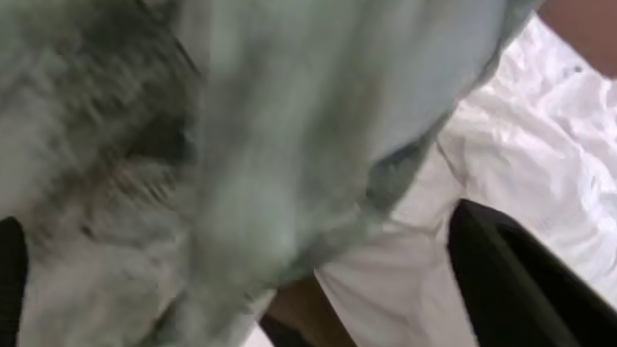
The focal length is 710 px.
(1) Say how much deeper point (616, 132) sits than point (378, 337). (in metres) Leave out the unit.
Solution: 0.23
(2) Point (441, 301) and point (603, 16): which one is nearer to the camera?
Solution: point (441, 301)
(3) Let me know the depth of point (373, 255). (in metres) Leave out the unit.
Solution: 1.25
